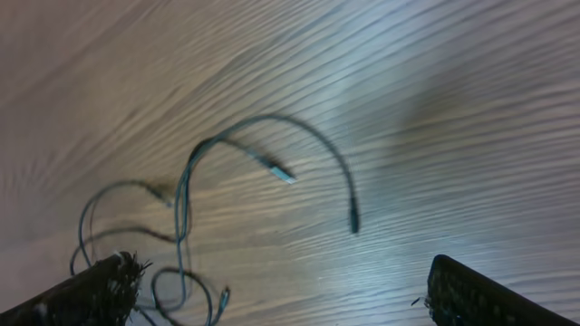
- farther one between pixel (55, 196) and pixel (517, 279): pixel (55, 196)
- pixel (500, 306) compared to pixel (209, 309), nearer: pixel (500, 306)
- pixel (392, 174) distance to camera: 277 mm
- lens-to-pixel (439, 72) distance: 242 mm
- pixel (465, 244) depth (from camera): 273 mm
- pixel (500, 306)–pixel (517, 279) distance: 268 mm
